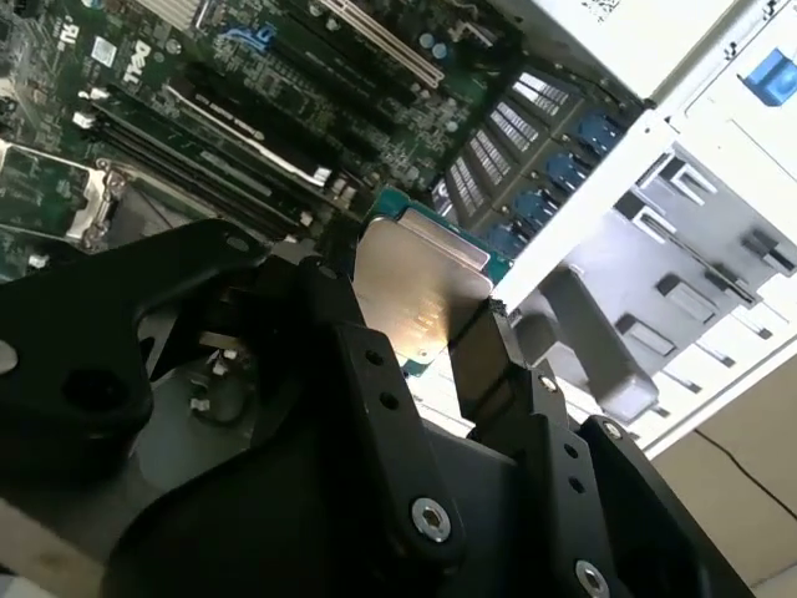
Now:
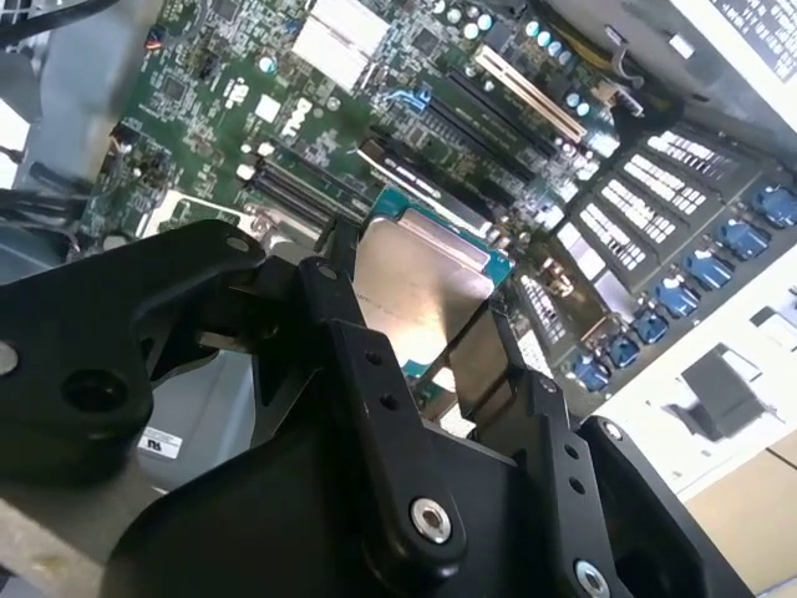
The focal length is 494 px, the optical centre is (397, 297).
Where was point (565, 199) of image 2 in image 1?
[439, 154]
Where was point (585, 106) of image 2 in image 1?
[442, 48]
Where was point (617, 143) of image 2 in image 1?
[481, 89]
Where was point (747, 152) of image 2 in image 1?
[578, 82]
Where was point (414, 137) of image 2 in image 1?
[265, 85]
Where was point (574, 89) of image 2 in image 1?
[429, 29]
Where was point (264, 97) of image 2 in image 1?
[98, 39]
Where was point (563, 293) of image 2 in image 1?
hidden
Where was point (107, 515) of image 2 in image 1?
on the gripper
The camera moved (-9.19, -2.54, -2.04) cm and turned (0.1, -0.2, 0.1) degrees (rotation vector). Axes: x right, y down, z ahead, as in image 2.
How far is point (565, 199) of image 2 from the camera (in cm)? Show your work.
Same point in image 1: (439, 154)
Lens distortion: small
With the camera's turn undone = (439, 154) rotated by (-0.1, 0.2, -0.1) degrees = (440, 155)
Parallax in x = 440 - 565 = -125 px
Pixels from centre = 440 - 397 = 43 px
Depth = (focal length * move right - pixels from centre * move ahead) / parallax = (494 * (-9.19) - 43 * (-2.04)) / (-125) = (-4539.86 - (-87.72)) / (-125) = -4452.14 / (-125) = 35.6 cm
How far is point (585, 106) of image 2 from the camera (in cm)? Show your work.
Same point in image 1: (442, 48)
Lens distortion: small
With the camera's turn undone = (442, 48) rotated by (-0.1, 0.2, -0.1) degrees = (443, 49)
Parallax in x = 443 - 585 = -142 px
Pixels from centre = 443 - 397 = 46 px
Depth = (focal length * move right - pixels from centre * move ahead) / parallax = (494 * (-9.19) - 46 * (-2.04)) / (-142) = (-4539.86 - (-93.84)) / (-142) = -4446.02 / (-142) = 31.3 cm
